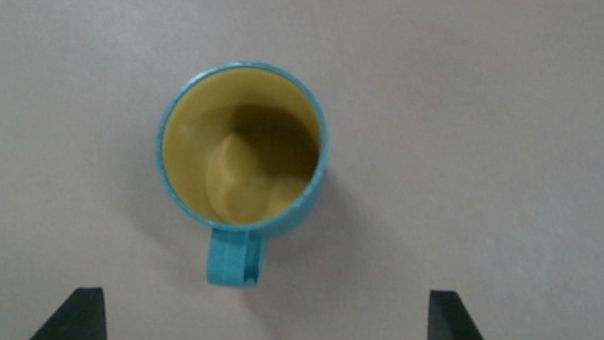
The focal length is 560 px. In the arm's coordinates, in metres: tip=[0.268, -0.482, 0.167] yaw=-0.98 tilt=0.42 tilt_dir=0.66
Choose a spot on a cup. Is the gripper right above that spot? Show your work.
Cup: pixel (244, 135)
Going straight down, the gripper lands at: (295, 312)
Error right in the picture ≈ -0.031 m
Error up in the picture ≈ 0.110 m
Picture right, in the arm's axes = (cos(yaw), sin(yaw)) = (cos(-0.98), sin(-0.98)) = (0.557, -0.830)
Picture up, in the arm's axes = (-sin(yaw), cos(yaw)) = (0.830, 0.557)
Move = error right × picture right + error up × picture up = -0.031 × (0.557, -0.830) + 0.110 × (0.830, 0.557) = (0.074, 0.087) m
Target = tip + move = (0.268, -0.482) + (0.074, 0.087) = (0.342, -0.395) m
Length of the move = √(0.074² + 0.087²) = 0.114 m
Lined up (within 0.02 m)? 0.114 ≥ 0.02, so no
